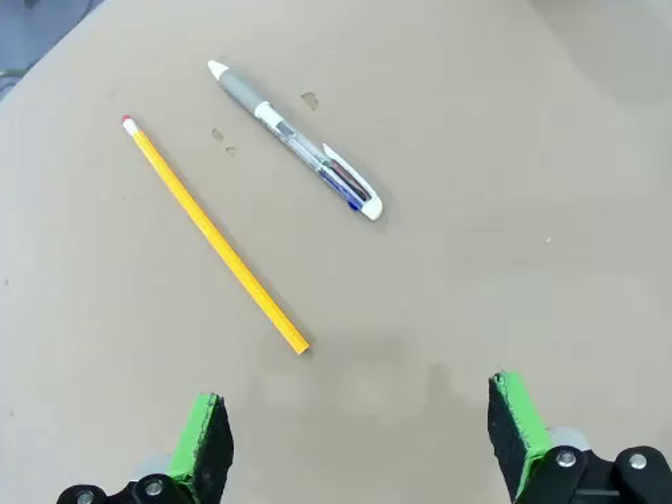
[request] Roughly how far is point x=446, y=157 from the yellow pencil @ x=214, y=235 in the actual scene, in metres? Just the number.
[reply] 0.134
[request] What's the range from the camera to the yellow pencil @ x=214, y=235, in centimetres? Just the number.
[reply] 26.2
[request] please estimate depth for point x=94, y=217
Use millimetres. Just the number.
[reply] 284
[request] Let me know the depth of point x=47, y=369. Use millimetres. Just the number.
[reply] 278
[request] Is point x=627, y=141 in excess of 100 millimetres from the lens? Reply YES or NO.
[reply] YES
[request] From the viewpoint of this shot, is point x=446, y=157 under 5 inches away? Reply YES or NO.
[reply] NO
